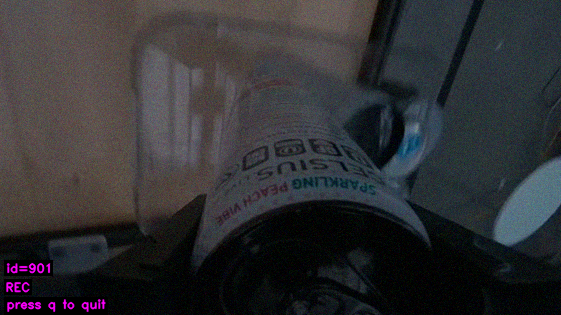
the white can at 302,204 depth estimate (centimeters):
6.3
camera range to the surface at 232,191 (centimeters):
7.6
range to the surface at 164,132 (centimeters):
32.1
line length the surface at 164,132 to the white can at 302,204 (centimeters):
28.8
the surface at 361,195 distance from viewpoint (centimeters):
6.7
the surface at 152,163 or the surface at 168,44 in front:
surface at 168,44
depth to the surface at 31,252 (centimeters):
29.9
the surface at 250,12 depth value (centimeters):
30.5
